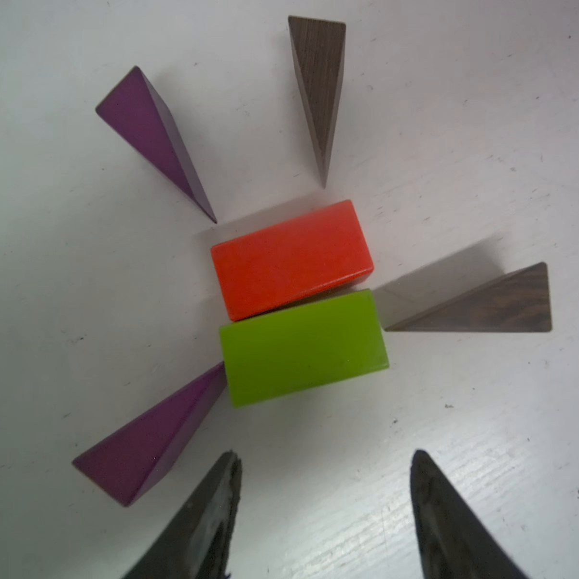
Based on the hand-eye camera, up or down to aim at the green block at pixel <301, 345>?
Up.
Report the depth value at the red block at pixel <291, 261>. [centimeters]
Approx. 12.8 centimeters.
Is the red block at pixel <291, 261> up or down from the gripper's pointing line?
Up.
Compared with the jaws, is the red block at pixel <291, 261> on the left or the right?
Left.
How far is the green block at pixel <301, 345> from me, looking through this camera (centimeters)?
Approx. 12.2 centimeters.
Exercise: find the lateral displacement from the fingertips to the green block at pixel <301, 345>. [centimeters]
Left by 0.9 centimeters.
